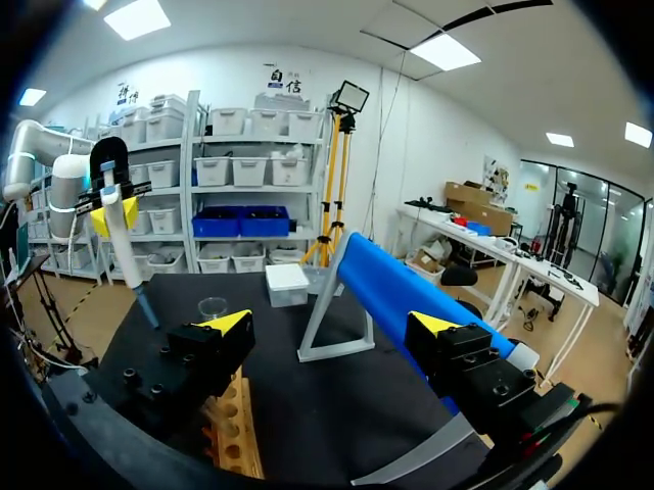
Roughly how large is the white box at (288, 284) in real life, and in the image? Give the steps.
Actual size ≈ 10.6 cm
Edge pixels: (267, 287), (308, 283)
Size in pixels = √((308 − 267)² + (287 − 283)²) = 41 px
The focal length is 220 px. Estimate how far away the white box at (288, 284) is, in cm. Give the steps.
Depth = focal length × actual size ÷ size in pixels = 220 × 10.6 ÷ 41 = 56.9 cm
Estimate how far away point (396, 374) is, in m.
0.352
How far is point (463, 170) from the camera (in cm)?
302.2
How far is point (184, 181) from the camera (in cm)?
143.5
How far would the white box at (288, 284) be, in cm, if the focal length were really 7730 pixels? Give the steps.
Depth = focal length × actual size ÷ size in pixels = 7730 × 10.6 ÷ 41 = 1998.5 cm
